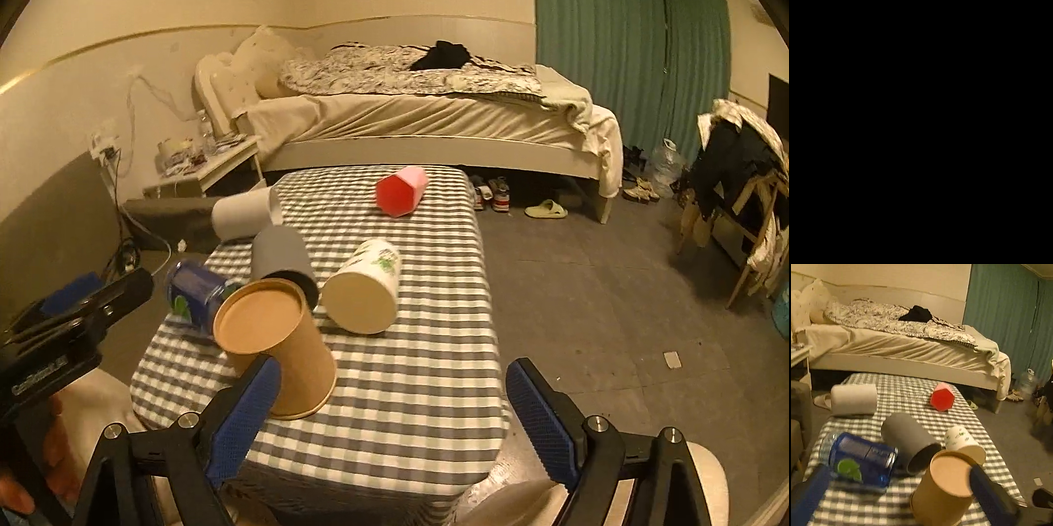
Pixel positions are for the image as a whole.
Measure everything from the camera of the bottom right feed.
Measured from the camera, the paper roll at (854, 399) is 14 inches away.
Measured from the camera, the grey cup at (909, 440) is 10 inches away.
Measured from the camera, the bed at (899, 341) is 51 inches away.
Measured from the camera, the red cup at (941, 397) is 18 inches away.
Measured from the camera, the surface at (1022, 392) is 93 inches away.
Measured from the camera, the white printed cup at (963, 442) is 11 inches away.
